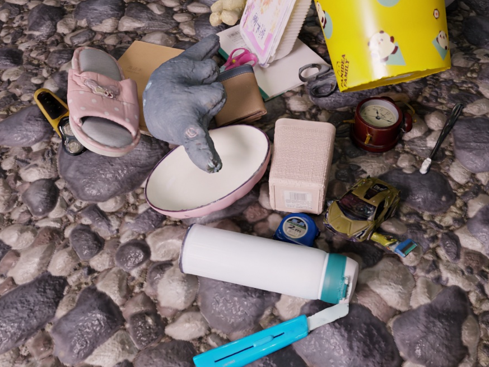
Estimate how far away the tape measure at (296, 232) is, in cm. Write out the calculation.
Edges: (279, 224), (319, 233)
Real size parallel to the image plane ≈ 5.7 cm
Size in the image = √((319 − 279)² + (233 − 224)²) = 41 px
Focal length ≈ 510 px
Distance = focal length × real size / size in the image = 510 × 5.7 / 41 = 70.9 cm
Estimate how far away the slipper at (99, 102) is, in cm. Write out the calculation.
Edges: (101, 49), (105, 156)
Real size parallel to the image plane ≈ 16.9 cm
Size in the image = √((105 − 101)² + (156 − 49)²) = 107 px
Distance = focal length × real size / size in the image = 510 × 16.9 / 107 = 80.6 cm
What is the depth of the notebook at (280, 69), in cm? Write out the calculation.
Edges: (235, 25), (295, 88)
Real size parallel to the image plane ≈ 16.3 cm
Size in the image = √((295 − 235)² + (88 − 25)²) = 87 px
Distance = focal length × real size / size in the image = 510 × 16.3 / 87 = 95.6 cm
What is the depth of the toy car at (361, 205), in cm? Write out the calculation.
Edges: (386, 182), (337, 234)
Real size parallel to the image plane ≈ 9.9 cm
Size in the image = √((386 − 337)² + (234 − 182)²) = 71 px
Distance = focal length × real size / size in the image = 510 × 9.9 / 71 = 71.1 cm
